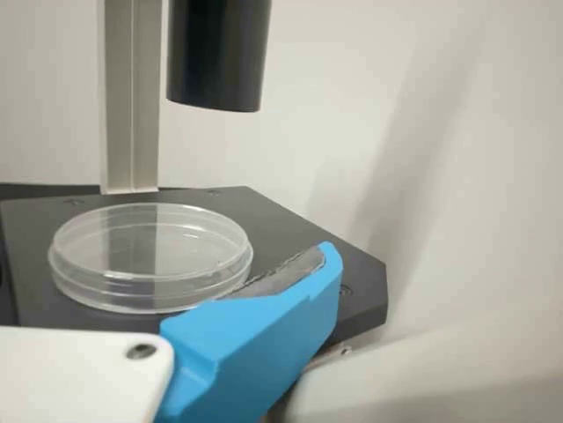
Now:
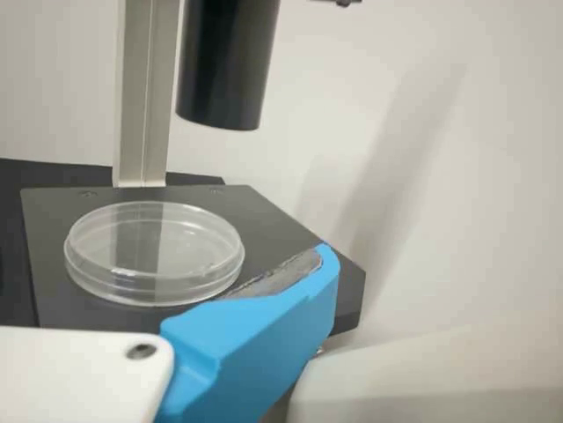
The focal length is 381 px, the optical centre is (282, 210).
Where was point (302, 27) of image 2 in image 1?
out of view
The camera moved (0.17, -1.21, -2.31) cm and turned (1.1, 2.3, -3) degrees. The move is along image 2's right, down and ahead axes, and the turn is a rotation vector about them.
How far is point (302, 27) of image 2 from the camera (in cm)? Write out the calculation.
Match in image 1: out of view, so can't triangulate
Depth: about 52.6 cm
